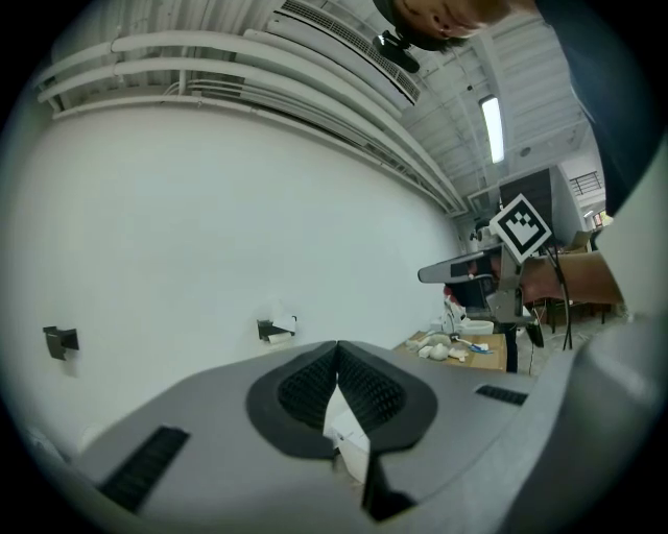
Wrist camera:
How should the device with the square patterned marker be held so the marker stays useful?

By its handle, keeping the marker uncovered

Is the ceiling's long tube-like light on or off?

On

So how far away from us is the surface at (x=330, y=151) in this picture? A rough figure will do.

46 inches

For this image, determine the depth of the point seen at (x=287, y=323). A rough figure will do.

25 inches

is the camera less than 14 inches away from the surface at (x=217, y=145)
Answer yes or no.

no

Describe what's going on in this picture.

A fisheye view looks past a gripper's jaws toward a plain white wall with two small dark fixtures on it. At the right, a person wearing a cap is leaning in, next to a handheld device with a black and white square marker. Behind are a cluttered table, exposed white pipes and a corrugated ceiling.

